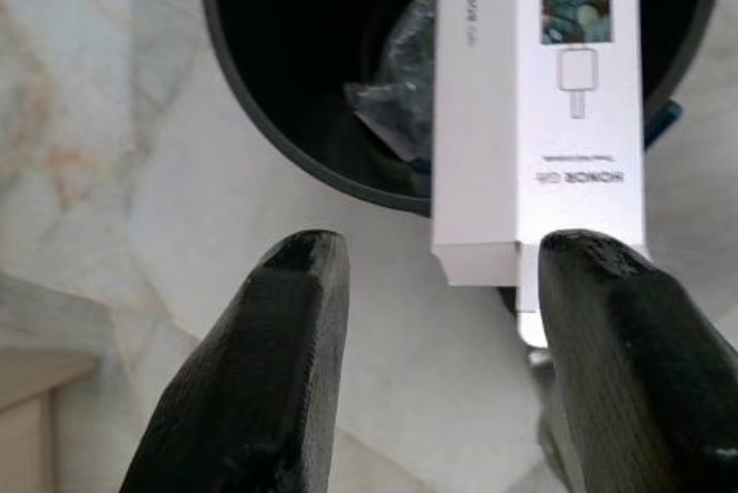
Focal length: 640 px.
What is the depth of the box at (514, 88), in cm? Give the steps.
Physical size ≈ 10.5 cm
Opposite edges: (437, 88), (641, 88)
Size in pixels = 641 - 437 = 204 px
Depth = focal length · physical size / size in pixels = 640 · 10.5 / 204 = 32.9 cm
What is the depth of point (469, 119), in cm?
33.5
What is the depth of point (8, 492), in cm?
59.8
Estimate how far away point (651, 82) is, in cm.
36.8
